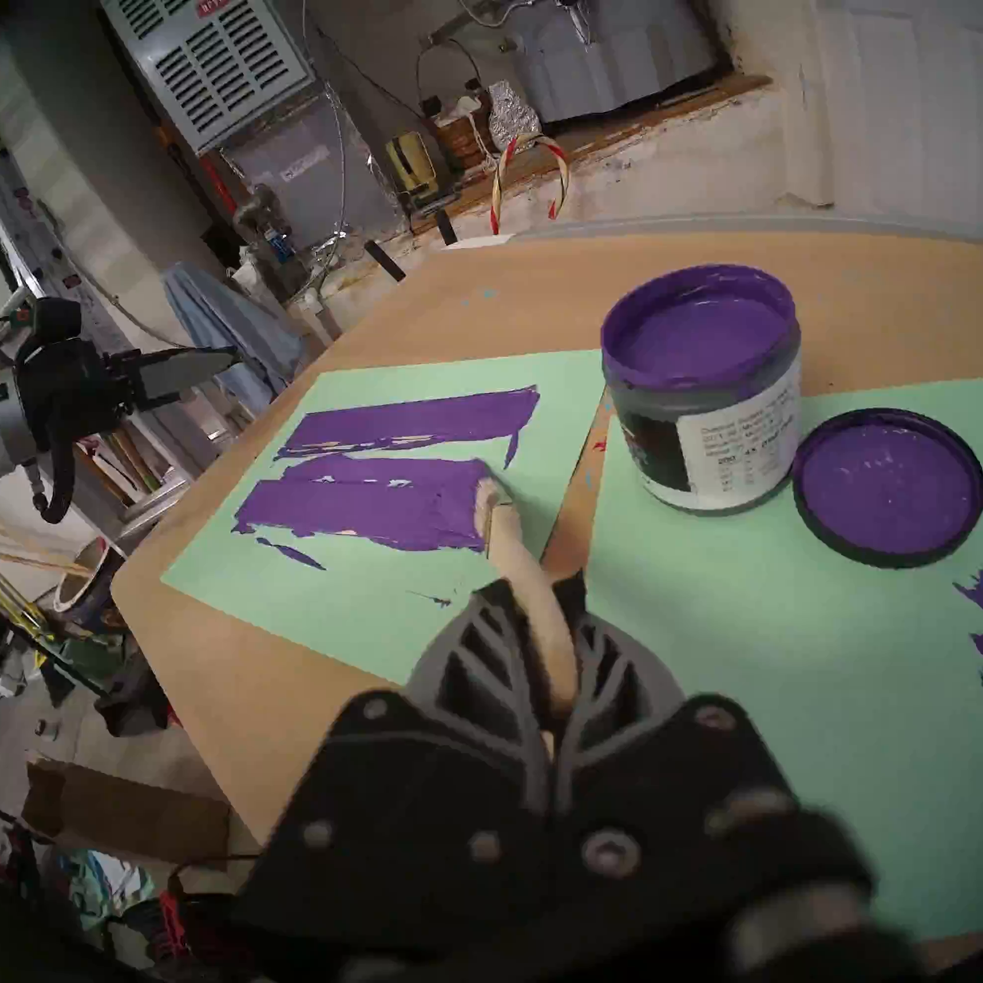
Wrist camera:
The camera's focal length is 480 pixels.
[request] Confirm or deny: the paint jar is wider than 200 mm.
[reply] No.
[request] When you look at this picture and think about how far things are from the camera, which would you say is nearer, the brush or the purple-smeared lid near (889, 486)?
[reply] The brush.
[request] How long is the paint jar, measured along its longest visible side?
[reply] 100 mm.
[request] What's the distance from my viewpoint to the paint jar?
[reply] 178 mm.
